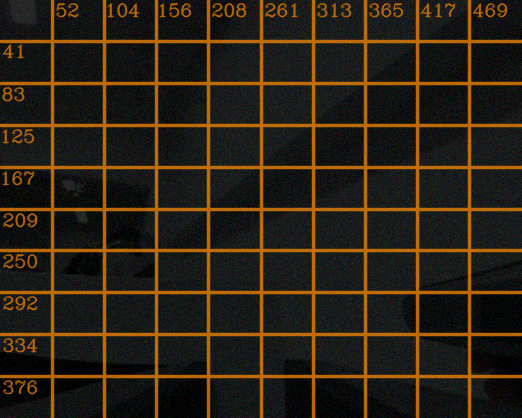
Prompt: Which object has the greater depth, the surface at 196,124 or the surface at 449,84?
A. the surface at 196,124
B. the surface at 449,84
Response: A

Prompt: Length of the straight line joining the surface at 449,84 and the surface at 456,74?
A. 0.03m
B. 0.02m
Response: A

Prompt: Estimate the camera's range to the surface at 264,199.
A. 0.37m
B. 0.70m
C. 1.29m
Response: C

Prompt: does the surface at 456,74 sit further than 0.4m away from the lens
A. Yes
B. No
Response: A

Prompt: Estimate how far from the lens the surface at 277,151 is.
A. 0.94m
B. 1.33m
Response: A

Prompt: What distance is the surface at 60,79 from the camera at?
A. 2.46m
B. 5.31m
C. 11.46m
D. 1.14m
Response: A

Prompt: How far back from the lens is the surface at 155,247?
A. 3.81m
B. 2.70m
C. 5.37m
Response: B

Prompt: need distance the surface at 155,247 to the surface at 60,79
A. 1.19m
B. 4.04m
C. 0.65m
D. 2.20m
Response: D

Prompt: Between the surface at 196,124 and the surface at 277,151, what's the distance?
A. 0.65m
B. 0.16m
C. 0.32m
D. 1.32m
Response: D

